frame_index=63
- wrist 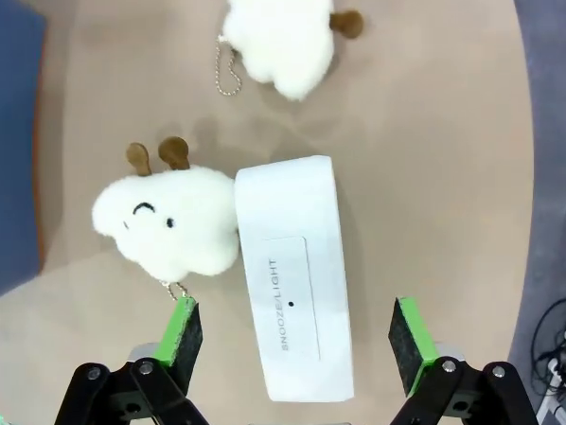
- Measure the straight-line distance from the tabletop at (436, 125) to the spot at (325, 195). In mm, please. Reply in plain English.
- Roughly 114 mm.
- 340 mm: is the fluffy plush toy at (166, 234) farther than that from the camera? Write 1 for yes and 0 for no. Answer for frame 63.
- 0
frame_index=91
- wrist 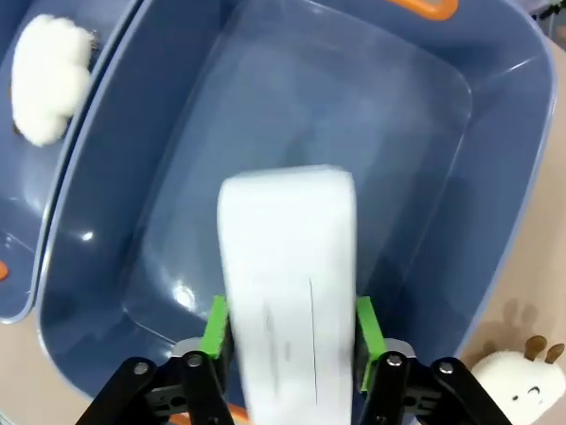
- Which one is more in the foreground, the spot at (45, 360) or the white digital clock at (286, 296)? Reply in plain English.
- The white digital clock at (286, 296) is nearer.
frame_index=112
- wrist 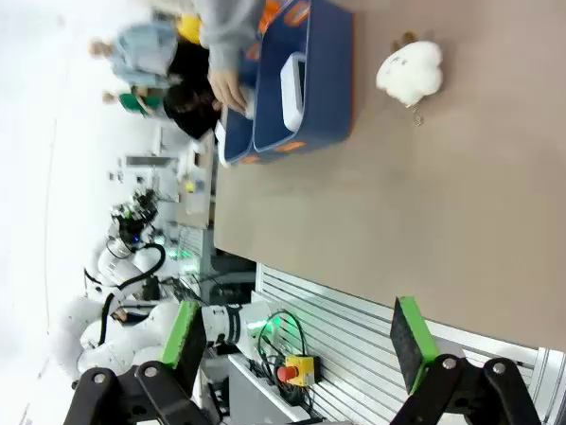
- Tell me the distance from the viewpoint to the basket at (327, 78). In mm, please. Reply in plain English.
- Maybe 498 mm.
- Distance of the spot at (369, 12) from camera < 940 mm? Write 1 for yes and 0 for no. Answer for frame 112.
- 1
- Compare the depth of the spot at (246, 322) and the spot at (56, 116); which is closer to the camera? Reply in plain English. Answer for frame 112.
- The spot at (246, 322), by the look of it.
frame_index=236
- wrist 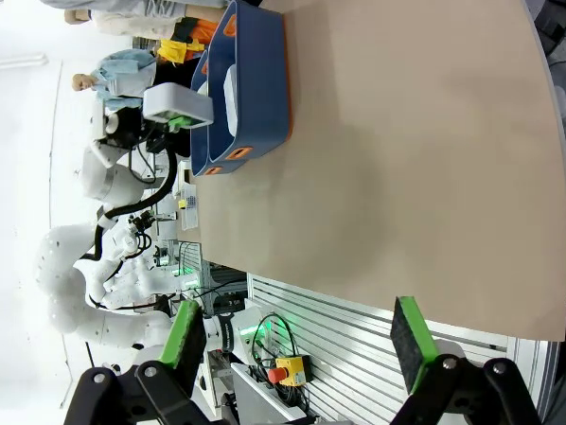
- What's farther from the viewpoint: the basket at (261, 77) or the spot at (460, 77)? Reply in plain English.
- Looks like the basket at (261, 77).
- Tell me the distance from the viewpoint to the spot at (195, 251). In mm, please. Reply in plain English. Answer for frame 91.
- 228 mm or so.
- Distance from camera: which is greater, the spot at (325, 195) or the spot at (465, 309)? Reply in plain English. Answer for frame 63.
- The spot at (465, 309), I'd say.
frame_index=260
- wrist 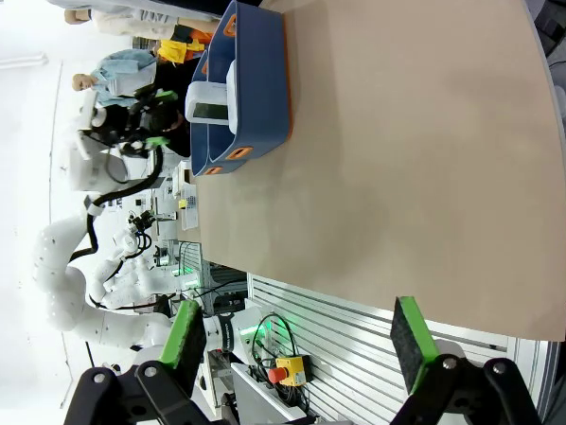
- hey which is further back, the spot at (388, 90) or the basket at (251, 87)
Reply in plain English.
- The basket at (251, 87) is farther.
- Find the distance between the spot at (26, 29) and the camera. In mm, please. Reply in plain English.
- 3396 mm.
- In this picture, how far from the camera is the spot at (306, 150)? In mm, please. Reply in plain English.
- 504 mm, roughly.
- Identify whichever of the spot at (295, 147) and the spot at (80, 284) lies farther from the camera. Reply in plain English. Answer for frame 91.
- The spot at (295, 147) sits farther back.
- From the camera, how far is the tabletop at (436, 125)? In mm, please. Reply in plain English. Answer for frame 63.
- It's 208 mm away.
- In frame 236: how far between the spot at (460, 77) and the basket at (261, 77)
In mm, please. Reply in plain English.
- About 338 mm apart.
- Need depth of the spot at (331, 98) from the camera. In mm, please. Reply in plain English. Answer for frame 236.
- It's roughly 440 mm from the lens.
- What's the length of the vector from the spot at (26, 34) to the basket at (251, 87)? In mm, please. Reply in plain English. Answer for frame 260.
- Around 5312 mm, point to point.
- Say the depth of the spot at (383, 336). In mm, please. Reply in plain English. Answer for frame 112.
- The depth is 615 mm.
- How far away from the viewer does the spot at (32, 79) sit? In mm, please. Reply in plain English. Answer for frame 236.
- The spot at (32, 79) sits about 4015 mm away.
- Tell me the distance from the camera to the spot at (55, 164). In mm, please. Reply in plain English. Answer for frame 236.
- The spot at (55, 164) sits about 4233 mm away.
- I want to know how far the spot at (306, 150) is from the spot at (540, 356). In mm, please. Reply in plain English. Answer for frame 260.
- They're about 428 mm apart.
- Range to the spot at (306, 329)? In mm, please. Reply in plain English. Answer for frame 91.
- 132 mm from the camera.
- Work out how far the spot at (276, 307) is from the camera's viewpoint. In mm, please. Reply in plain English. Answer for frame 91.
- About 131 mm.
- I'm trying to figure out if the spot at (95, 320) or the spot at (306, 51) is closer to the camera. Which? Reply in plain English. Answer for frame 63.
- Pretty sure it's the spot at (306, 51).
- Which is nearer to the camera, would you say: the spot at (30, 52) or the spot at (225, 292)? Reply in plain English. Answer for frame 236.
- The spot at (225, 292) is nearer the lens.
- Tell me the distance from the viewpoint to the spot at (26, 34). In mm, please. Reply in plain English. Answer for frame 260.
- 3469 mm, roughly.
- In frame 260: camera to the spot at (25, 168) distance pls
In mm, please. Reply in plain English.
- 3990 mm from the camera.
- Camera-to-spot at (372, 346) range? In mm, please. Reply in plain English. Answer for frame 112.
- Estimated at 645 mm.
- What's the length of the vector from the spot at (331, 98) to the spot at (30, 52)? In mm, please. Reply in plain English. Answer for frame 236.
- About 5699 mm, straight-line.
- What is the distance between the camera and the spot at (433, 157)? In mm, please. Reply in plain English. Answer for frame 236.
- The spot at (433, 157) sits about 292 mm away.
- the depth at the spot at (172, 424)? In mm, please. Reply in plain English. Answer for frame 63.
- Somewhere near 71 mm.
